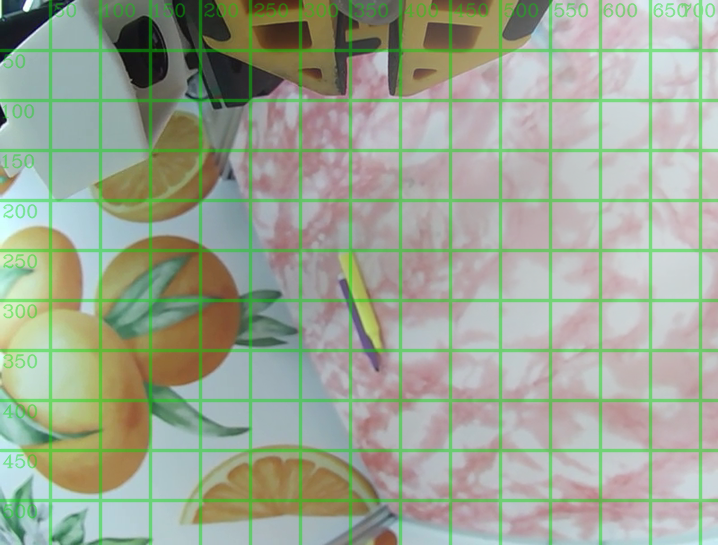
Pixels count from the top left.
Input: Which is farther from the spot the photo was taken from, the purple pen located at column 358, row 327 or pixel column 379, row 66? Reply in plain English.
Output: The farther one is the purple pen located at column 358, row 327.
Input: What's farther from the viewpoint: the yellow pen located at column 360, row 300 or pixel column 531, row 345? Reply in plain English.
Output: The yellow pen located at column 360, row 300, by depth.
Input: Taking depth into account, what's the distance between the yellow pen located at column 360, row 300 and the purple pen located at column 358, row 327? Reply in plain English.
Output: Around 36 mm, point to point.
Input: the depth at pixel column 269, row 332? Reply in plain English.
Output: The depth is 648 mm.
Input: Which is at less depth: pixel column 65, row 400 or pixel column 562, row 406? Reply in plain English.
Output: The nearer one is pixel column 562, row 406.
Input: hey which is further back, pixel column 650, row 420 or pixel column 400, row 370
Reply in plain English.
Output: Pixel column 400, row 370.
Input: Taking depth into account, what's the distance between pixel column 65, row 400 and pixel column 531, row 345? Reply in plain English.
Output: roughly 637 mm
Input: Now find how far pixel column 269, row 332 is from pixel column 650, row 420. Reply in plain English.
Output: About 589 mm, straight-line.
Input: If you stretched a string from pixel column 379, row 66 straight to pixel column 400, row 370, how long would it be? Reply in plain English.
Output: About 317 mm.
